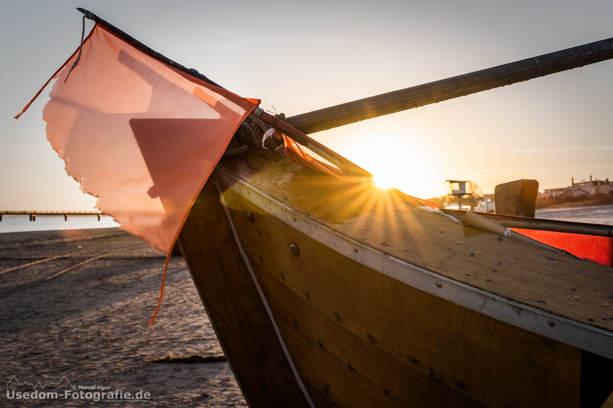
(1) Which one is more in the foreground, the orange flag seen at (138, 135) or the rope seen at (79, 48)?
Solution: orange flag
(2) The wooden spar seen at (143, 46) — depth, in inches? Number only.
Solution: 41.3
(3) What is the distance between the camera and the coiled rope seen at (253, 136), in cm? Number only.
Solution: 105.0
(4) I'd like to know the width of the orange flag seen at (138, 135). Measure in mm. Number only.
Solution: 475
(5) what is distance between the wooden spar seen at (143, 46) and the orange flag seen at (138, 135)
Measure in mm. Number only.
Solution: 276
